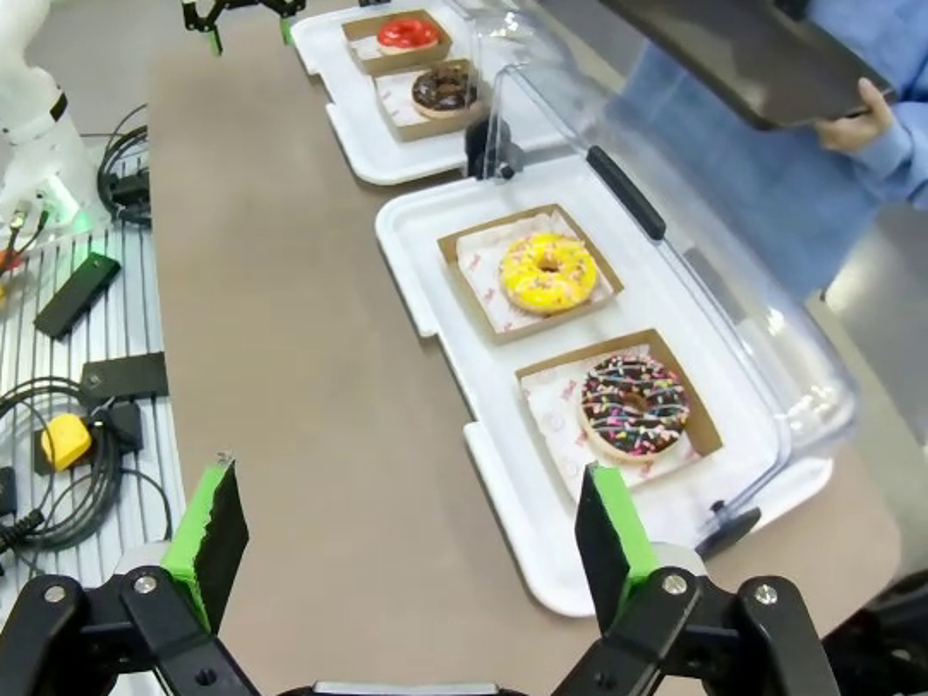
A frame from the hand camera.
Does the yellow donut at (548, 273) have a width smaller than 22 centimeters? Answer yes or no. yes
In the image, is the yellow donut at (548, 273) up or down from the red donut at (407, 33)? down
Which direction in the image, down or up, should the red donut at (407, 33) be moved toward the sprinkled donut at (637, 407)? down
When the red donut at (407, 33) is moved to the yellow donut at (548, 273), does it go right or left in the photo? right
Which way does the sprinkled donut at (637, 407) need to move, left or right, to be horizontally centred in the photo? left
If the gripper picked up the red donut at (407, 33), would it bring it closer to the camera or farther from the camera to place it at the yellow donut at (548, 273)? closer
